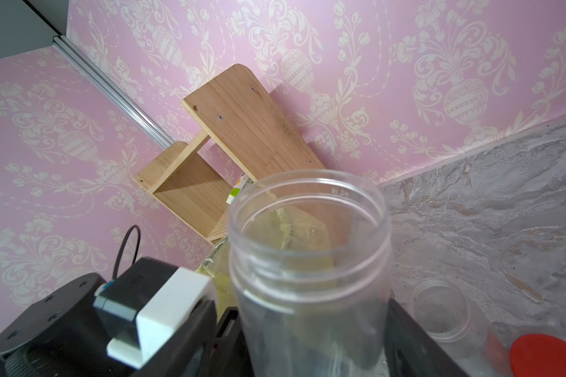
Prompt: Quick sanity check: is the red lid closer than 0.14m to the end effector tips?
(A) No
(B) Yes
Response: (A)

